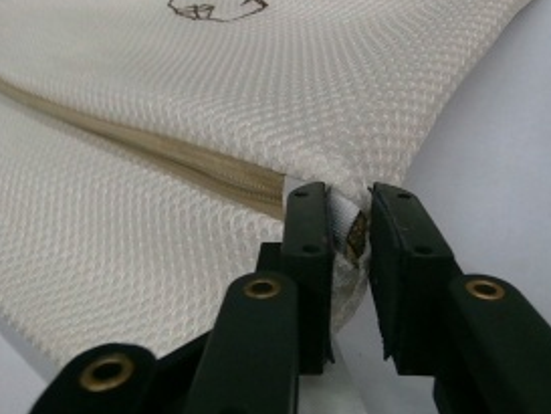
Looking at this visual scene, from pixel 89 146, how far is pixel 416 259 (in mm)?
159

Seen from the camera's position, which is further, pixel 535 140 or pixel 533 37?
pixel 533 37

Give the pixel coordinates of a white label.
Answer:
(334, 408)

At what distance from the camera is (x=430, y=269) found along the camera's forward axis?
7.1 cm

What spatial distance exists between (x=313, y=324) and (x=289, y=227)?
0.020 m

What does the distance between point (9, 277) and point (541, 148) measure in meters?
0.200

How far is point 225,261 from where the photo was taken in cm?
12.6

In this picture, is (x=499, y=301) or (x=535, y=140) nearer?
(x=499, y=301)

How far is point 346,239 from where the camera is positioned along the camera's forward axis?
102 mm

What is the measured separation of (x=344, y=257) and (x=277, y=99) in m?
0.075

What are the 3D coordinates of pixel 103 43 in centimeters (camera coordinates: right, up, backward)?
(-8.6, 8.3, -22.7)

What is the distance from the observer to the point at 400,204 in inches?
3.52

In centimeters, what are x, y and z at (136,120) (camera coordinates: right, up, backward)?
(-5.3, 3.3, -17.2)

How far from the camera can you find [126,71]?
202mm

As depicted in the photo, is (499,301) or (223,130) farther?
(223,130)

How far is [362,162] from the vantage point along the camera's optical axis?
11.0cm

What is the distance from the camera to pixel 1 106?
223 millimetres

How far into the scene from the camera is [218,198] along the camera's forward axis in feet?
0.480
